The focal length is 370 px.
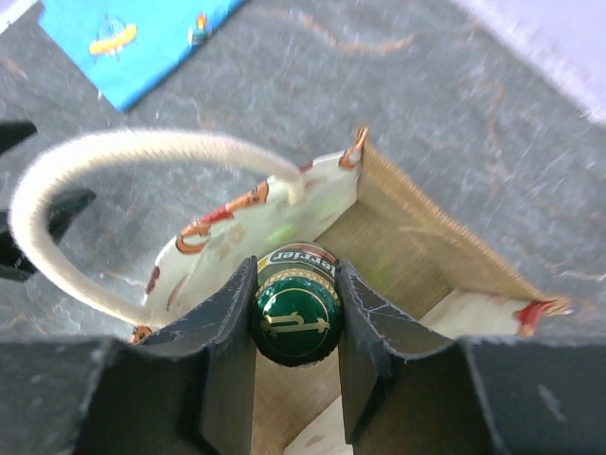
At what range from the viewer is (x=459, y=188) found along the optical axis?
33.8 centimetres

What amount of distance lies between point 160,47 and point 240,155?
31.0cm

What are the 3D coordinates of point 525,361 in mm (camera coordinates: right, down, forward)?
(20, 12, 34)

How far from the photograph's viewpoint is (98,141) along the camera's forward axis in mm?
109

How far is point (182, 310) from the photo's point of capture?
0.24 m

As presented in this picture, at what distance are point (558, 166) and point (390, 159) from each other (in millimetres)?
150

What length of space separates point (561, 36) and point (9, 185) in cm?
54.6

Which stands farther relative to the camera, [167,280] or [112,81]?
[112,81]

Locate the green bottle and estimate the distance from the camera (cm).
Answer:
(295, 321), 8.6 cm

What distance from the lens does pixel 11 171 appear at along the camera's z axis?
1.261 feet

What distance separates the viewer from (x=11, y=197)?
0.38 meters

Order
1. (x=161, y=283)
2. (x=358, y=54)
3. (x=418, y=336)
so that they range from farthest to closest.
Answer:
(x=358, y=54) > (x=161, y=283) > (x=418, y=336)

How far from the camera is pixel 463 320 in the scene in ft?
0.78

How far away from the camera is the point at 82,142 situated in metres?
0.11

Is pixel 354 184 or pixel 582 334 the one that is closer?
pixel 354 184

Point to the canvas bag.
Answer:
(431, 250)

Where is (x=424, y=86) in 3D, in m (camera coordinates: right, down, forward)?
(0.117, -0.137, 0.355)

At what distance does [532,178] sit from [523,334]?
209 millimetres

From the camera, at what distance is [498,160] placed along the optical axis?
1.109 ft
